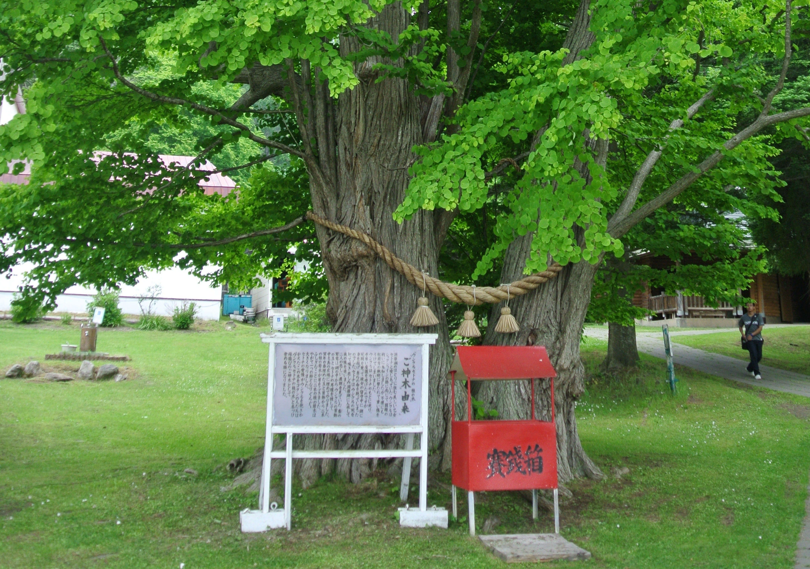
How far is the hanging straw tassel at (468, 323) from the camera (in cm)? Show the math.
Endpoints: (469, 309), (469, 337)
True size: about 27.4 cm
Size in the image = 337 - 309 = 28 px
Focal length: about 700 px
Depth = focal length * true size / size in the image = 700 * 27.4 / 28 = 685.0 cm
